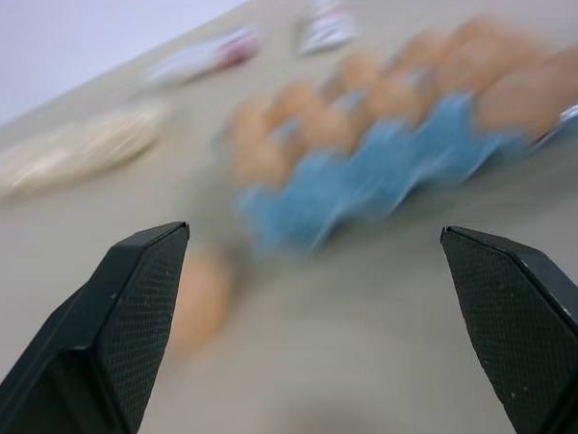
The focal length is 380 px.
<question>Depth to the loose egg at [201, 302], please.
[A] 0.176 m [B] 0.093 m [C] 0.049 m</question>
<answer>[A]</answer>
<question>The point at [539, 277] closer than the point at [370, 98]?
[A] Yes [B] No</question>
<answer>[A]</answer>
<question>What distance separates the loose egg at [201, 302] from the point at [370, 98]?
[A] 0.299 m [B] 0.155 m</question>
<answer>[B]</answer>
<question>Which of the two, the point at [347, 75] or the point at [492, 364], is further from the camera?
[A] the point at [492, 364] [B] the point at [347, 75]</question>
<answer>[B]</answer>
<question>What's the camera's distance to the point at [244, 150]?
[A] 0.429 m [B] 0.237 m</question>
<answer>[B]</answer>
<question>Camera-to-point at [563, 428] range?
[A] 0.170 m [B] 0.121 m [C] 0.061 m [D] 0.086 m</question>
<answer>[C]</answer>
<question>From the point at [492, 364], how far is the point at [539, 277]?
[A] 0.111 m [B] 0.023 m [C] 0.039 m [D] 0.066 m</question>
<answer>[B]</answer>
